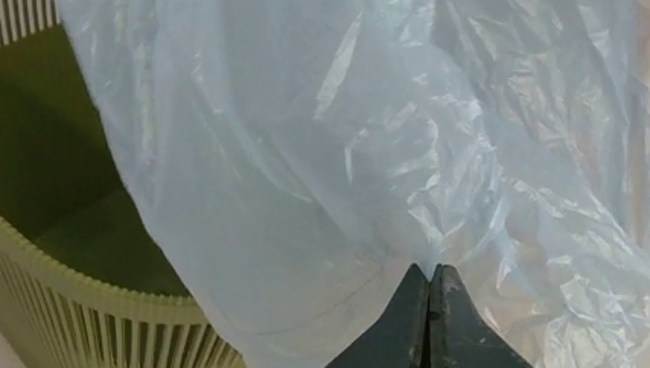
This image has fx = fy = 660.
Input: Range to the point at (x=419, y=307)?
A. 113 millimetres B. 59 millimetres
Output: A
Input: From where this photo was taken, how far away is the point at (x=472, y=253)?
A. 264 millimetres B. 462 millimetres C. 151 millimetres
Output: C
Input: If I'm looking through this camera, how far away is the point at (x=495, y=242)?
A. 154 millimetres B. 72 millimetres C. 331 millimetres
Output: A
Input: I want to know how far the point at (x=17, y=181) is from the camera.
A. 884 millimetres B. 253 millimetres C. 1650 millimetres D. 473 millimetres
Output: D
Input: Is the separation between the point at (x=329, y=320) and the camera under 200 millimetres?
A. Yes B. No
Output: A
